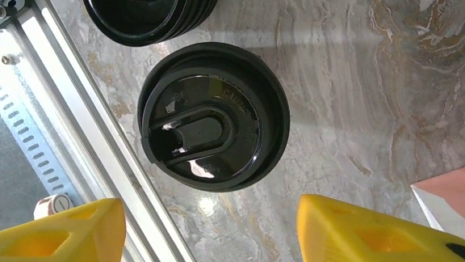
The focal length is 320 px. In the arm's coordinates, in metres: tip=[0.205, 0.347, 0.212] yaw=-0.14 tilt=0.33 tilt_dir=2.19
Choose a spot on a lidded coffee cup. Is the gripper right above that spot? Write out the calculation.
Lidded coffee cup: pixel (213, 116)
Where the gripper would land: (242, 130)
Error right in the image ≈ -0.015 m
Error up in the image ≈ 0.007 m
Image right, in the arm's axes = (cos(yaw), sin(yaw)) = (cos(-0.14), sin(-0.14)) = (0.990, -0.140)
Image up, in the arm's axes = (-sin(yaw), cos(yaw)) = (0.140, 0.990)
Move = error right × image right + error up × image up = -0.015 × (0.990, -0.140) + 0.007 × (0.140, 0.990) = (-0.014, 0.009) m
Target = tip + move = (0.205, 0.347) + (-0.014, 0.009) = (0.191, 0.356) m
Length of the move = √((-0.014)² + 0.009²) = 0.017 m
Lined up (within 0.02 m)? 0.017 < 0.02, so yes
